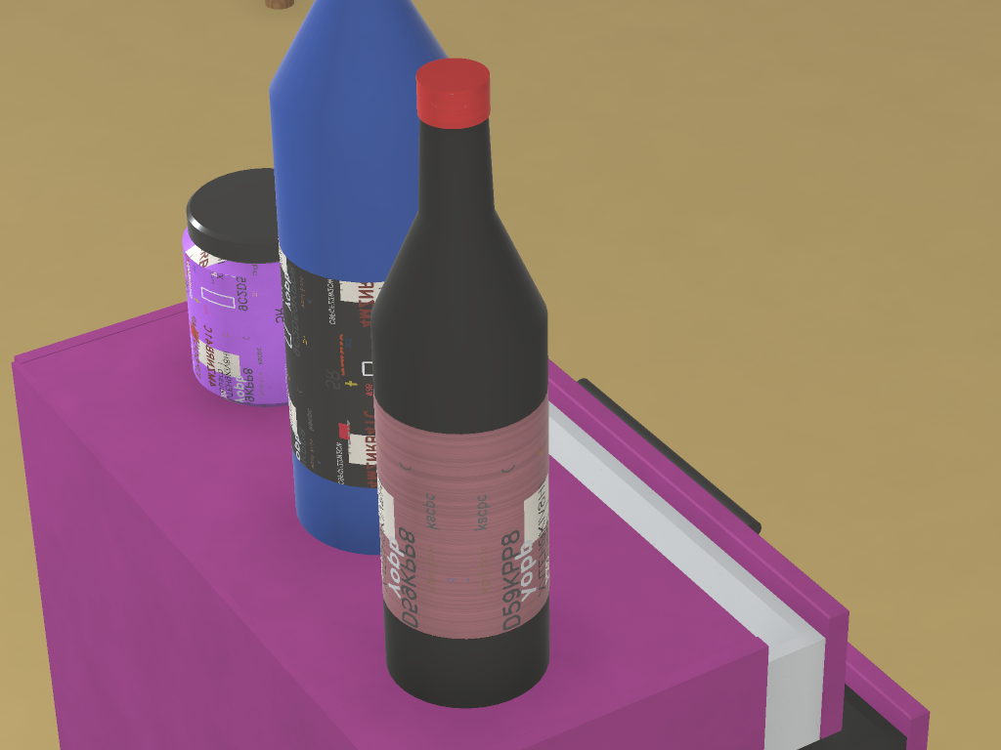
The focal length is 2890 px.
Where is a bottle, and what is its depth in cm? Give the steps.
Pixel: (461, 423)
Endpoints: (374, 383), (548, 382)
Size in the image = √((548 − 374)² + (383 − 382)²) = 174 px
True size ≈ 7.5 cm
Distance = focal length × true size ÷ size in the image = 2890 × 7.5 ÷ 174 = 124.6 cm
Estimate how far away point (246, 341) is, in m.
1.486
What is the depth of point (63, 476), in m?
1.536
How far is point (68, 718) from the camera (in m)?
1.667
